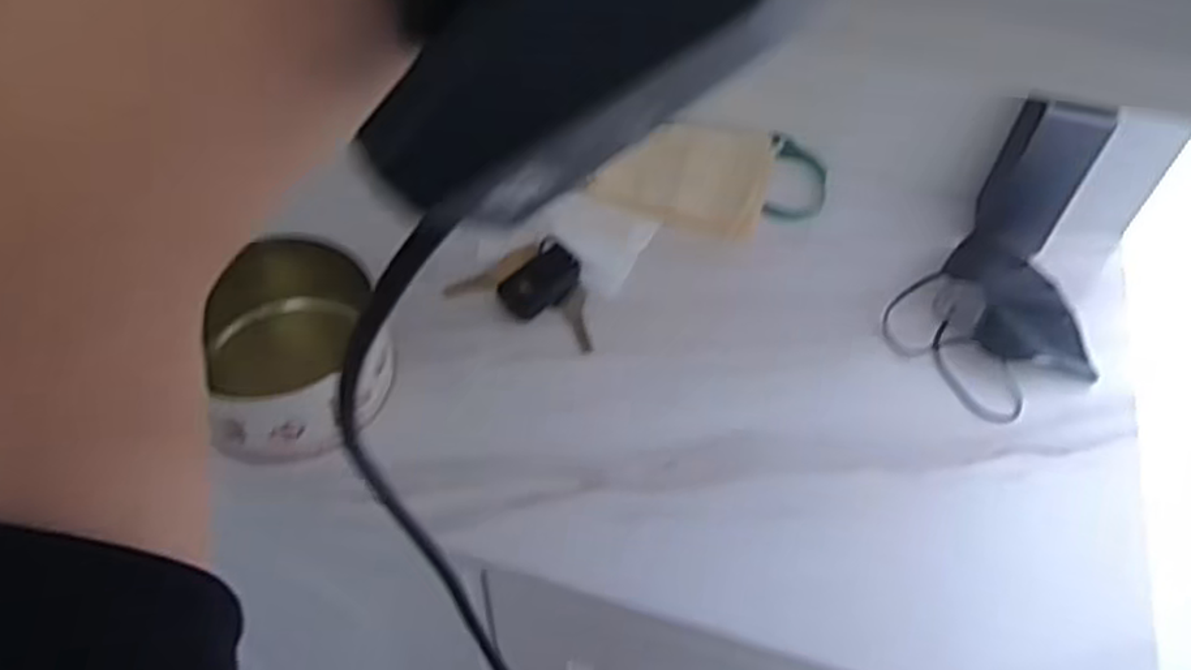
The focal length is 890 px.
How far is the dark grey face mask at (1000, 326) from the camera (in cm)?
60.6
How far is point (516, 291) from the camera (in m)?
0.620
